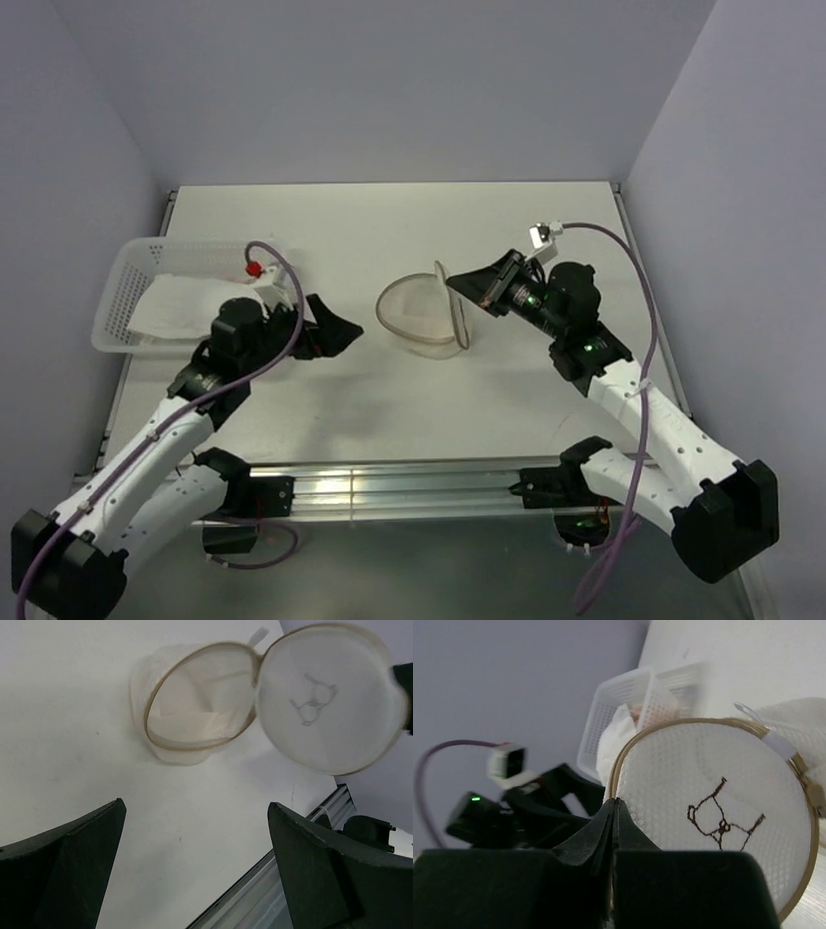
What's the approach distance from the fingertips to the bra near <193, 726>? 22.4 cm
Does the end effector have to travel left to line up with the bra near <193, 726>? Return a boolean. True
